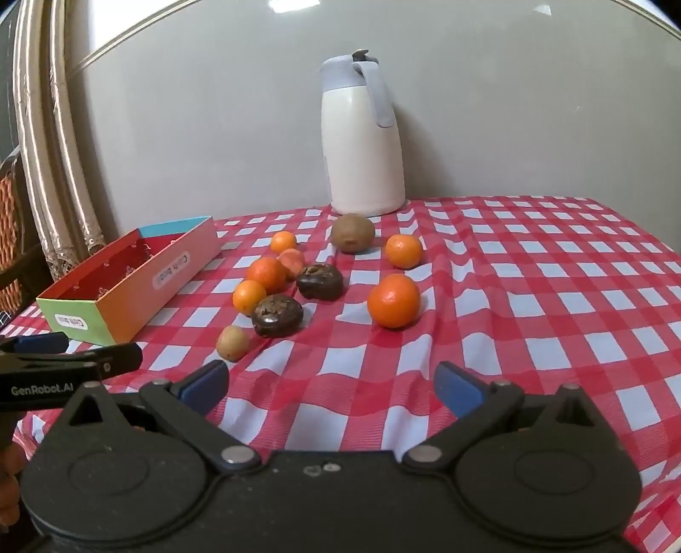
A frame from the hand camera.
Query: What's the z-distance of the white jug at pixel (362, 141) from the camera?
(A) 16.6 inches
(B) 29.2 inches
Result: A
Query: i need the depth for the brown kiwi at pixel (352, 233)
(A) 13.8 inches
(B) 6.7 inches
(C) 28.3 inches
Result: A
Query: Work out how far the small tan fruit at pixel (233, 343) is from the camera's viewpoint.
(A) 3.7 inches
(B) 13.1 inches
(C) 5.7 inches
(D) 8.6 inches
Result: D
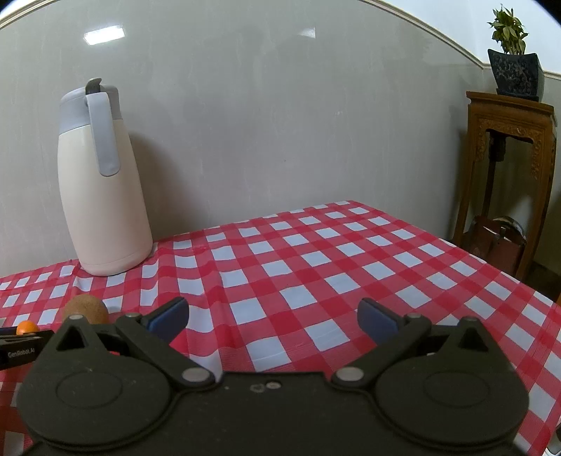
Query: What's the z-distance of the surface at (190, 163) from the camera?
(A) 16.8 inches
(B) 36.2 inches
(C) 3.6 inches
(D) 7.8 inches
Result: A
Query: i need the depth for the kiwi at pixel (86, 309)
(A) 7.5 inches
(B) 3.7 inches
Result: A
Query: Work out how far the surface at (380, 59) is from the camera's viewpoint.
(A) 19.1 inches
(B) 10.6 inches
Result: A
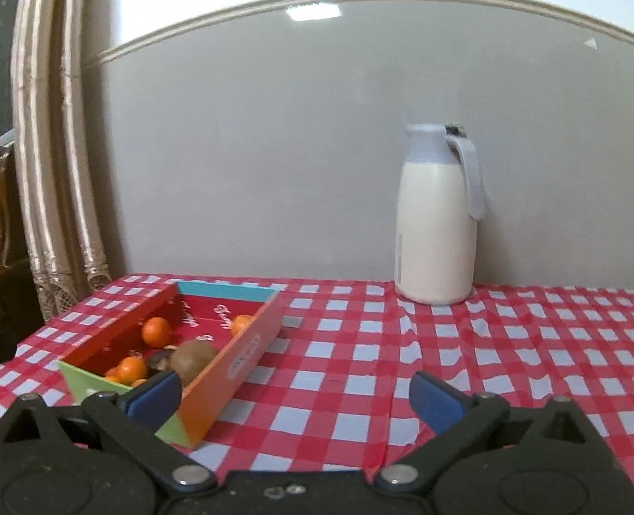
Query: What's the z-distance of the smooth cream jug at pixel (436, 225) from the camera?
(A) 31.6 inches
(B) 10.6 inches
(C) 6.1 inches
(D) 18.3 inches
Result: D
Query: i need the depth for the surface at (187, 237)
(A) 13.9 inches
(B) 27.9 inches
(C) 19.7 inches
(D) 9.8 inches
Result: B
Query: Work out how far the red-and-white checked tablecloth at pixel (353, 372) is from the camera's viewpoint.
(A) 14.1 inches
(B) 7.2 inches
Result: A
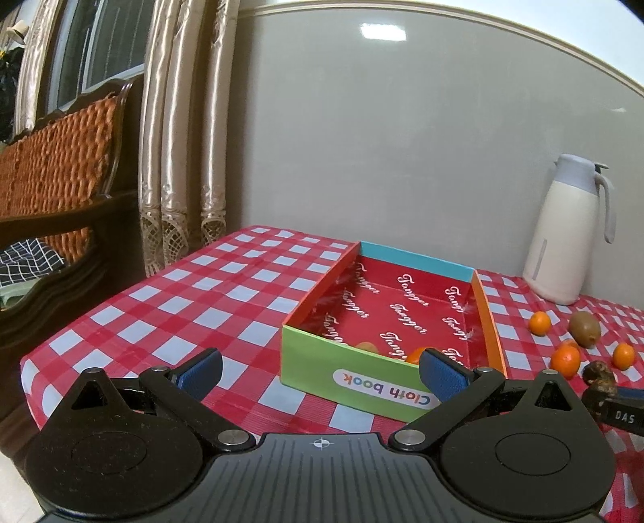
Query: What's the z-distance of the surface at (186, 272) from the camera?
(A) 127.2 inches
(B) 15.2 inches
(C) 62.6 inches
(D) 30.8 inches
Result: B
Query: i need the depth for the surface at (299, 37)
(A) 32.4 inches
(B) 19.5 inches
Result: B
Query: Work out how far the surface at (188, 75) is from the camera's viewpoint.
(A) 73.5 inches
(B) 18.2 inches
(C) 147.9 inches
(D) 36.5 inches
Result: B
